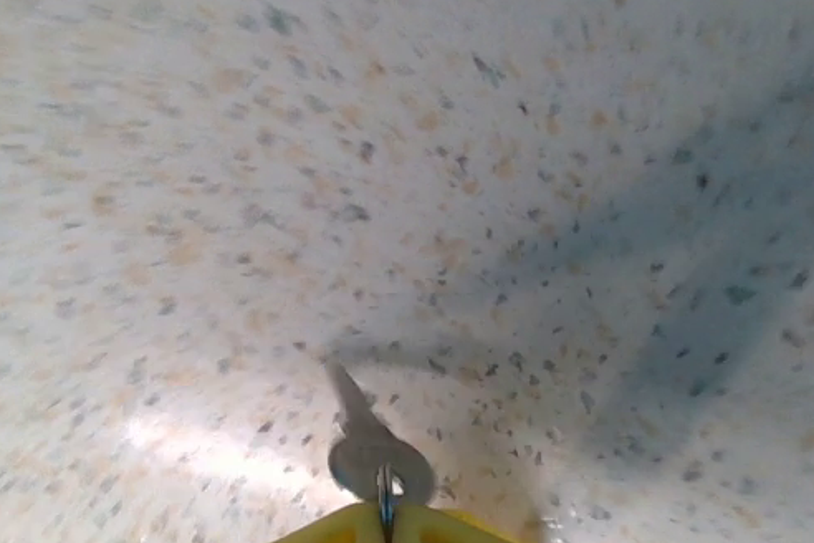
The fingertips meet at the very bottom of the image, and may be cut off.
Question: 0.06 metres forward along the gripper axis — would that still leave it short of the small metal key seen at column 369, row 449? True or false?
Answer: false

